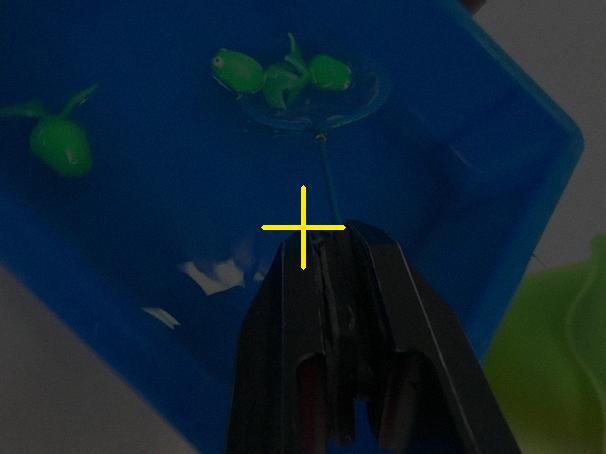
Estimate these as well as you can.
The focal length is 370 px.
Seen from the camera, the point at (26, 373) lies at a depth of 131 mm.
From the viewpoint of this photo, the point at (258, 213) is 171 mm away.
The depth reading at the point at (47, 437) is 128 mm.
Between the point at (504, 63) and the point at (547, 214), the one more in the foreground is the point at (547, 214).
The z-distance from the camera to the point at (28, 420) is 128 mm.
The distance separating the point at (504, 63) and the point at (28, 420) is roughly 243 mm.
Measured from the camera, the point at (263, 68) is 183 mm away.
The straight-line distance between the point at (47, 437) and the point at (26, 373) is 24 mm.
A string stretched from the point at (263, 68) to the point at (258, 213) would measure 73 mm.
